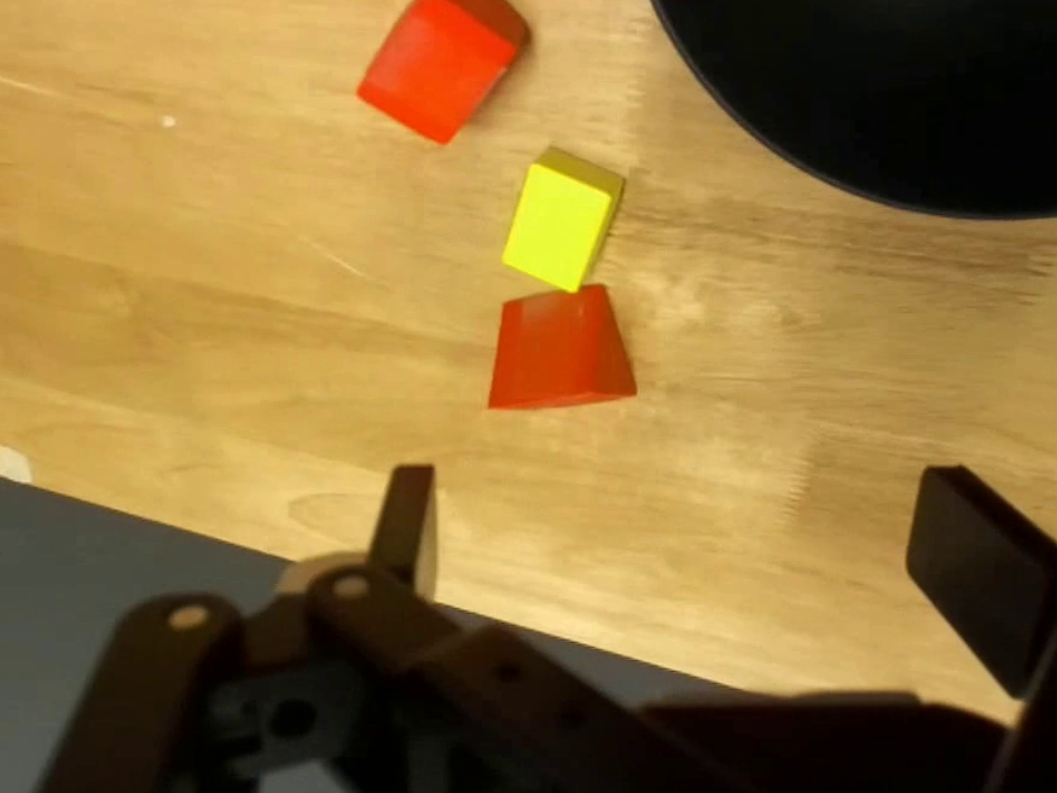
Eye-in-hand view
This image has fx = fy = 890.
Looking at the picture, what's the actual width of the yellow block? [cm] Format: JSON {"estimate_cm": 3.0}
